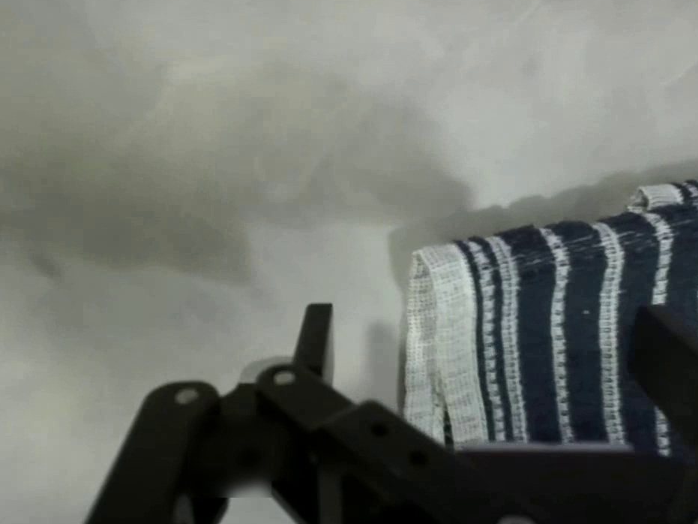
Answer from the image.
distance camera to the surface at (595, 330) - 0.197 m
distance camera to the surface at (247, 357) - 0.195 m
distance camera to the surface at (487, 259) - 0.181 m
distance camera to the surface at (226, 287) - 0.186 m
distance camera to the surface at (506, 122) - 0.187 m
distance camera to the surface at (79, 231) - 0.171 m
